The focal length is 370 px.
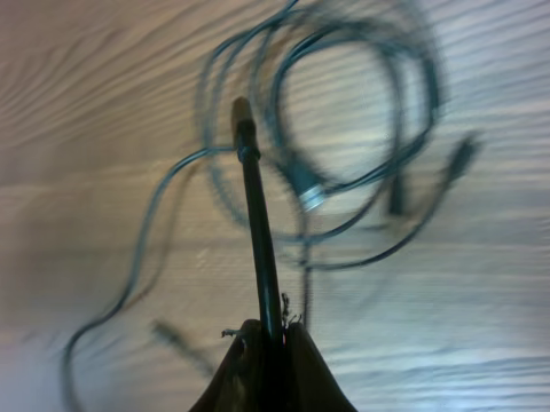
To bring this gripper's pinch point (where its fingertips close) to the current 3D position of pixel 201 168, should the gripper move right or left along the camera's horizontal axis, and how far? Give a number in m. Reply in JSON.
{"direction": "left", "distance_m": 0.064}

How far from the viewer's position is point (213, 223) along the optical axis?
1.043ft

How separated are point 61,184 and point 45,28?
0.150 meters

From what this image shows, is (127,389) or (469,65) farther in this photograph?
(127,389)

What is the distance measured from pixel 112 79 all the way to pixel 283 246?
21.4 cm

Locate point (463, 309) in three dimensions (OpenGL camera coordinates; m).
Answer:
(0.132, -0.073, -0.256)

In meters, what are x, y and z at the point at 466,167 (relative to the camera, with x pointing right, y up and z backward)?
(0.128, 0.026, -0.243)

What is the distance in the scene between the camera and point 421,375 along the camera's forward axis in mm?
273

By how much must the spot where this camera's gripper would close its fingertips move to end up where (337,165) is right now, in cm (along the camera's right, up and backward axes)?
(4.4, 6.4, -17.8)

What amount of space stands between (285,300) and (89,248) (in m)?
0.208

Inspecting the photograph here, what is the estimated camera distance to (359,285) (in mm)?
280

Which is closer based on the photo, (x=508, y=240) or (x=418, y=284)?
(x=508, y=240)

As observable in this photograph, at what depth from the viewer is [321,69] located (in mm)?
268

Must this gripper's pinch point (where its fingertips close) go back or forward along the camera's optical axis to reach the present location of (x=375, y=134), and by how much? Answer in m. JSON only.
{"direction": "forward", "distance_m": 0.166}

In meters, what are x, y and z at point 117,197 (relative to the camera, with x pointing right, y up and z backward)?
(-0.147, 0.008, -0.350)

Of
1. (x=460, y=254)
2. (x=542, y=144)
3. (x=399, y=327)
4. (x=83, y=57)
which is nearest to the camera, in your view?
(x=542, y=144)

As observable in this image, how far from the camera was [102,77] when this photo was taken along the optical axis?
0.338 m

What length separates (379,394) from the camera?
0.287 meters

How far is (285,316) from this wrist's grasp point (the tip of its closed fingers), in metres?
0.218

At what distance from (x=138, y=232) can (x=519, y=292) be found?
0.310m

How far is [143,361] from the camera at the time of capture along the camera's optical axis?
0.369 meters

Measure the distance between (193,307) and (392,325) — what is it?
0.569 ft

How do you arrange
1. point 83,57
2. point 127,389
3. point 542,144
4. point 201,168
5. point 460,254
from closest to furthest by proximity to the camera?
point 542,144, point 460,254, point 201,168, point 83,57, point 127,389

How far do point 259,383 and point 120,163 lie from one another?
31.9cm

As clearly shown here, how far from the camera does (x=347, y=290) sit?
28.4cm

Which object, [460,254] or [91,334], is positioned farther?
[91,334]

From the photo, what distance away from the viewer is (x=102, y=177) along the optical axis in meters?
0.354
